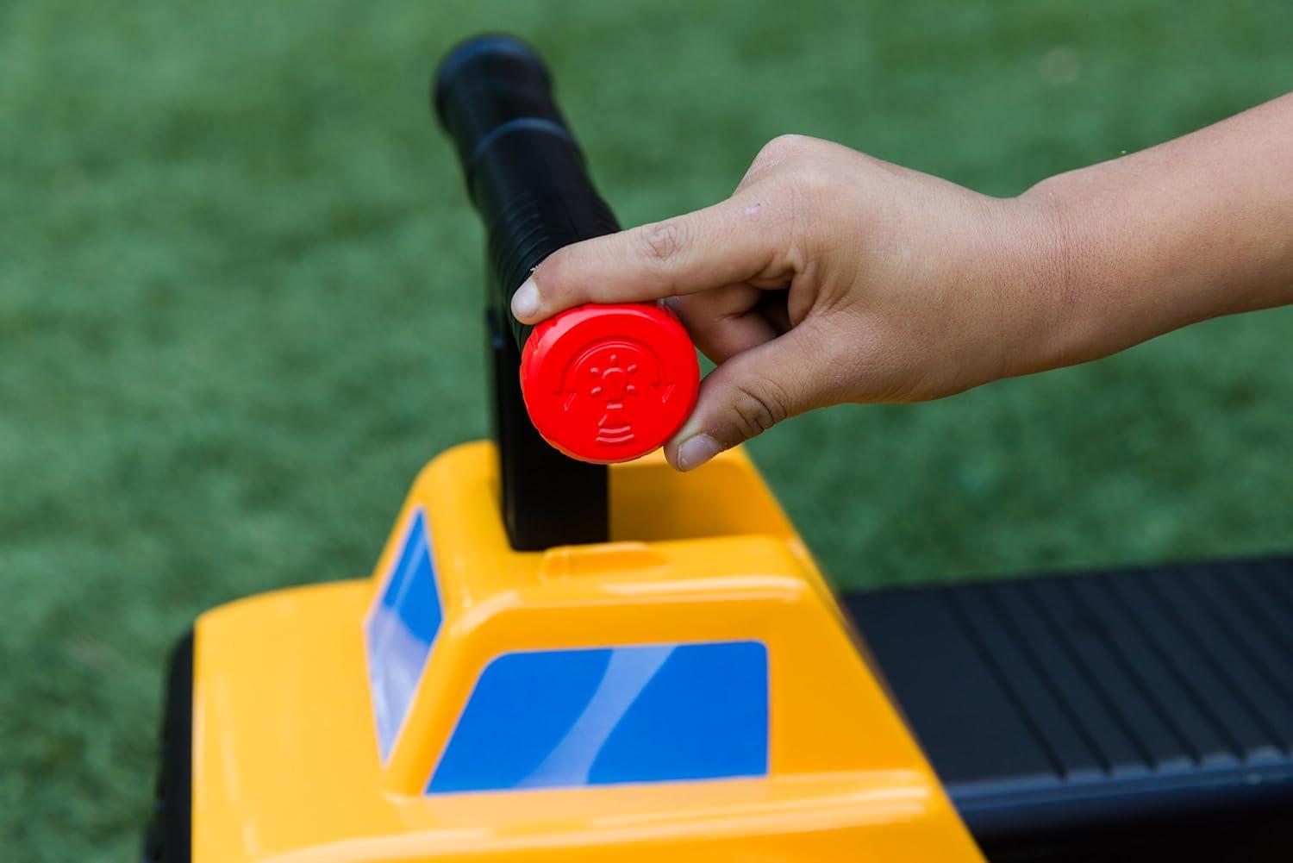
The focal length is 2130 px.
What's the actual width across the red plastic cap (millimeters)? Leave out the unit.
35
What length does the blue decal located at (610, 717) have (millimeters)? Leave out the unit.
72
